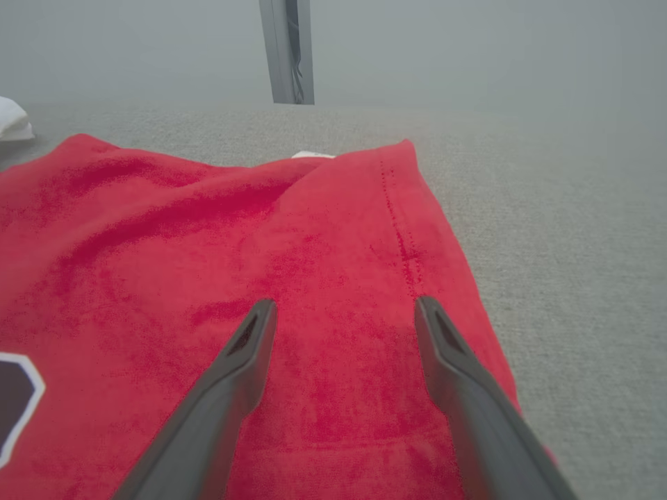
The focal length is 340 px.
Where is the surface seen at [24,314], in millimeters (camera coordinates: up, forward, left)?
(-21, 112, 103)

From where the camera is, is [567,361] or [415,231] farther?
[415,231]

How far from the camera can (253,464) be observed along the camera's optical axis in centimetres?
8.6

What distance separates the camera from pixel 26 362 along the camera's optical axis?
10.3 centimetres

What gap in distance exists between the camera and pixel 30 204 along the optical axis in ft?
0.493

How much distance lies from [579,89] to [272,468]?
0.647 meters

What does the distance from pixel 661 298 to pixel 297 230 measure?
15.0 cm

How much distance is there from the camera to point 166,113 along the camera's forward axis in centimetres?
27.4

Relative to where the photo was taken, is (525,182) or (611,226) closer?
(611,226)

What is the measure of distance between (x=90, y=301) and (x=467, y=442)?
12.8 cm

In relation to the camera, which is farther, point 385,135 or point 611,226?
point 385,135

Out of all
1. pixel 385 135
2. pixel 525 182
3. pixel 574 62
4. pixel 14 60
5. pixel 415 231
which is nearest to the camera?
pixel 415 231

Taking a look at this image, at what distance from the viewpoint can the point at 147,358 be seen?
10.8 cm

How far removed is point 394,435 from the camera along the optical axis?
0.091 metres

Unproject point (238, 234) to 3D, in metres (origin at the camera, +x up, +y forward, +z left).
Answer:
(0.007, 0.151, 0.041)

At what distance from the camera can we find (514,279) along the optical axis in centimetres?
13.4

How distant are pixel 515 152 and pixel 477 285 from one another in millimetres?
134

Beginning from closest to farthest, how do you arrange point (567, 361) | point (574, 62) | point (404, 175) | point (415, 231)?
point (567, 361) < point (415, 231) < point (404, 175) < point (574, 62)

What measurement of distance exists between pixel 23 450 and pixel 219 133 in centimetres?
20.0

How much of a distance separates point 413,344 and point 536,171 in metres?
0.152

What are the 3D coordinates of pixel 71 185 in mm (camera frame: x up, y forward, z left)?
(29, 158, 119)

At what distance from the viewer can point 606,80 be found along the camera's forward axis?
1.645 ft

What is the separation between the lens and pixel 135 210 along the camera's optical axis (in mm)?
146
